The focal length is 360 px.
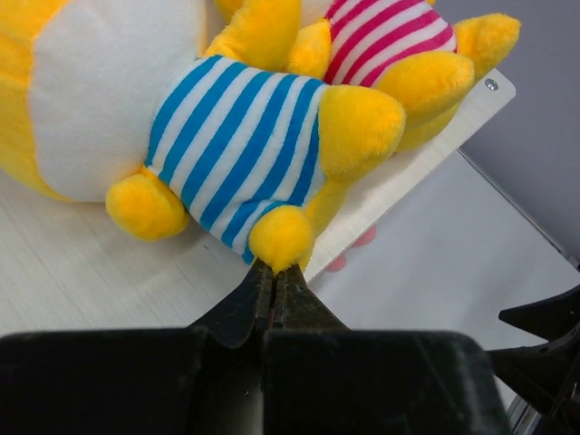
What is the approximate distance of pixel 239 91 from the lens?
0.452 feet

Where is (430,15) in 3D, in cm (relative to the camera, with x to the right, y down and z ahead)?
(7.3, -11.0, 18.6)

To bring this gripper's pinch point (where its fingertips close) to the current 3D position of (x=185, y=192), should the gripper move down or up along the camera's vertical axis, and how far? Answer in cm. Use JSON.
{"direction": "up", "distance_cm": 2.9}

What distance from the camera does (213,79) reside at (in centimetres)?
13.9

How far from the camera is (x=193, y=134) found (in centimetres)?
13.6

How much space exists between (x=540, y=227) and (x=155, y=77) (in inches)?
31.77

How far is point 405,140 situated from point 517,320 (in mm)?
347

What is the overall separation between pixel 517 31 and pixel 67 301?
26.0cm

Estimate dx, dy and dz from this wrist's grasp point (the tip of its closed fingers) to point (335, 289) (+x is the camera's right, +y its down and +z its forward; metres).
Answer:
(0.073, 0.088, 0.406)

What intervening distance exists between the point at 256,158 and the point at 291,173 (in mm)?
14

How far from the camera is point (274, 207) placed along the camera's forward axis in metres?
0.140

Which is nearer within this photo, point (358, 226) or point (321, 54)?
point (321, 54)

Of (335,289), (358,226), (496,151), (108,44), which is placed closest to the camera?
(108,44)

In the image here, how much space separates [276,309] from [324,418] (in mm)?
59

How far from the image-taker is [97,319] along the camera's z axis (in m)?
0.157

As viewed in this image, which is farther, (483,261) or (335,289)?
(483,261)

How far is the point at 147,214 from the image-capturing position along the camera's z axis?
0.477 feet

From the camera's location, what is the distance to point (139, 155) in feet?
0.472

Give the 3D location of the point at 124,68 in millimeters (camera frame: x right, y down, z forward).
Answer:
(-60, -55, 125)

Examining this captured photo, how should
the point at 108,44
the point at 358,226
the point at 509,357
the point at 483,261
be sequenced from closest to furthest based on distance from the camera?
the point at 108,44 → the point at 358,226 → the point at 509,357 → the point at 483,261

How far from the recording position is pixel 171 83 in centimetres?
13.7

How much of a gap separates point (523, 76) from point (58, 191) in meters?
0.713

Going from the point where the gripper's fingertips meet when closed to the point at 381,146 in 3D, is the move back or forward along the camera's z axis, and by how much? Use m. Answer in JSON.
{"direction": "back", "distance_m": 0.028}

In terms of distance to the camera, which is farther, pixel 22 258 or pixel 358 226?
pixel 358 226

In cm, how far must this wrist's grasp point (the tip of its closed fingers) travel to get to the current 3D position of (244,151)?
4.7

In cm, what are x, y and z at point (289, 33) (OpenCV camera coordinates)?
(-0.1, -8.3, 15.4)

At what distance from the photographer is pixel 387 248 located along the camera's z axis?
0.604 meters
